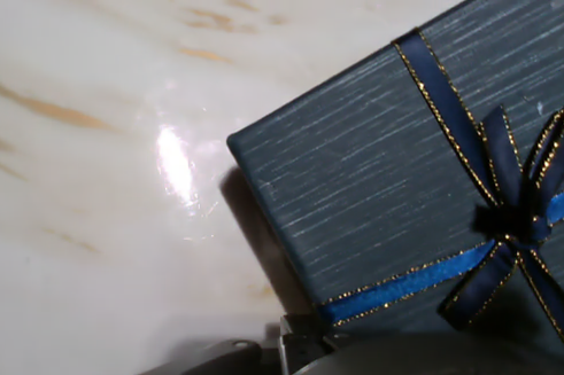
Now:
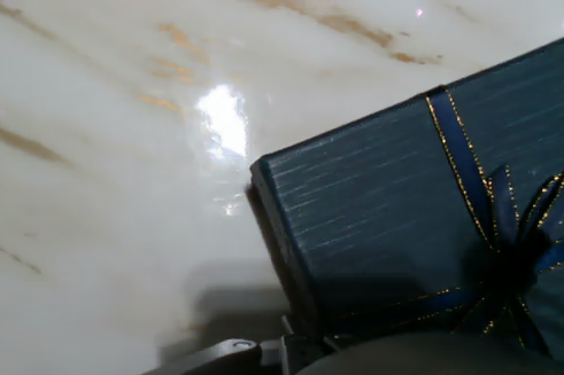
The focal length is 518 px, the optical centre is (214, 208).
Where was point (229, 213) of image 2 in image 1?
hidden
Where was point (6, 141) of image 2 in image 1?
[41, 113]
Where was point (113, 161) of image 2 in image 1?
[158, 120]
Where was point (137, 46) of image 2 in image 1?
out of view
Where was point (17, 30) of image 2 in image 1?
out of view
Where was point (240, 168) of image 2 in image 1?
hidden
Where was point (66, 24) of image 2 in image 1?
out of view
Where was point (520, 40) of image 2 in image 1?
out of view
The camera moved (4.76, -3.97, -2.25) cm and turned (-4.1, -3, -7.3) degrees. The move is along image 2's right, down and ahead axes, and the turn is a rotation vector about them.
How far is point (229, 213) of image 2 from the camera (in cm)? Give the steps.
Match in image 1: hidden, so can't triangulate
Estimated depth: about 28.3 cm
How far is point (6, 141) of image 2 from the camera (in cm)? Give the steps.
Match in image 1: (41, 113)
Lens distortion: small
With the camera's turn undone = (41, 113) rotated by (4.1, 3, 7.3) degrees = (84, 56)
Shift in y = 56 - 141 = -85 px
Pixels from centre = 56 - 208 = -152 px
Depth = (focal length * move down - pixels from centre * move ahead) / shift = (518 * (-3.97) - (-152) * (-2.25)) / (-85) = (-2056.46 - 342) / (-85) = -2398.46 / (-85) = 28.2 cm
